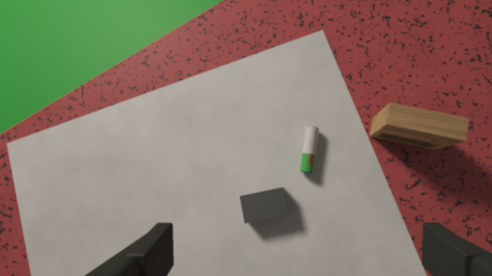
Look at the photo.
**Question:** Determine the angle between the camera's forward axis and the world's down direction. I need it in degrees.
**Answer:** 12

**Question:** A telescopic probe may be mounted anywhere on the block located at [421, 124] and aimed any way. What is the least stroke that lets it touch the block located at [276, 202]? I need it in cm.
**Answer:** 11.2

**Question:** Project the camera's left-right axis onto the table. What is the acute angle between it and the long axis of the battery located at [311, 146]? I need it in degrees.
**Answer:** 80

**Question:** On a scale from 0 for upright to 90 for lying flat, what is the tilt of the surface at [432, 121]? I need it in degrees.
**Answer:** 90

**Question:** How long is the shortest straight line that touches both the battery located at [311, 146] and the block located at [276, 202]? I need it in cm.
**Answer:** 2.5

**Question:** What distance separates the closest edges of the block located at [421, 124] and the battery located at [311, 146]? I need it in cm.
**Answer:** 5.7

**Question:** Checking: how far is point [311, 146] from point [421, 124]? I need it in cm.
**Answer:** 11.1

